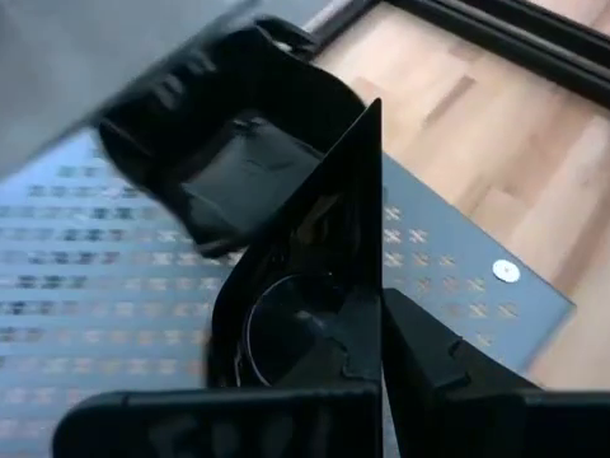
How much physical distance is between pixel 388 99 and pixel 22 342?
363 mm

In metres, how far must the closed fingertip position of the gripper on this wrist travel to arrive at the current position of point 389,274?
0.067

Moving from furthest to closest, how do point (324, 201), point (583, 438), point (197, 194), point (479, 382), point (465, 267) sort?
point (197, 194) > point (465, 267) > point (324, 201) > point (479, 382) > point (583, 438)

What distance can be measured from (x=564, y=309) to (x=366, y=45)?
0.388 meters

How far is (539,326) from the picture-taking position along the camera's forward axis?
0.516 ft

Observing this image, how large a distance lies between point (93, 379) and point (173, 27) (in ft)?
5.749

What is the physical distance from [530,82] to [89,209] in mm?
427

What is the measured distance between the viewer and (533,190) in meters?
0.357

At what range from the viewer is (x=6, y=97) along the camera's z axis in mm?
1595

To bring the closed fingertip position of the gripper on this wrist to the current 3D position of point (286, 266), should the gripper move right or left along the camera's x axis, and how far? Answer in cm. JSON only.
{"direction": "left", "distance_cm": 2.8}

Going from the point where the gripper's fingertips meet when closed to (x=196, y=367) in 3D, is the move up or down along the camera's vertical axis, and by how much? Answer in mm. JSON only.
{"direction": "down", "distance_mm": 35}

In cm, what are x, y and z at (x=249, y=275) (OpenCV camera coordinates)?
(-2.0, 1.7, 15.1)

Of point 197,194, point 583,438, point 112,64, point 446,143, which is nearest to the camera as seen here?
point 583,438

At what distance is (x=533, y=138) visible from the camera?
38.3 centimetres

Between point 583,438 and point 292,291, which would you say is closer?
point 583,438

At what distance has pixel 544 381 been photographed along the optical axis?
11.23 inches

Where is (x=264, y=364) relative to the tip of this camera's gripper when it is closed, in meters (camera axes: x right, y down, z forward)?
(-0.035, 0.026, 0.033)

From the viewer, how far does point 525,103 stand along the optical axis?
40.2cm

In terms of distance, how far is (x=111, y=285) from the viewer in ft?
0.616

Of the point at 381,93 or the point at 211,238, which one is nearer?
the point at 211,238

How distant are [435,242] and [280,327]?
78 millimetres

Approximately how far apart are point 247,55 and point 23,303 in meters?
0.152

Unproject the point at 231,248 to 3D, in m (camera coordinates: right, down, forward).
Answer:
(-0.031, 0.009, 0.184)

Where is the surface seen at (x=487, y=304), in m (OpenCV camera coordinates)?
(0.075, 0.031, 0.162)

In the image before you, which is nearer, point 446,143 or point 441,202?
point 441,202

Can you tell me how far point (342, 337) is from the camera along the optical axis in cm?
7.4

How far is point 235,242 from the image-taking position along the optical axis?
184 mm
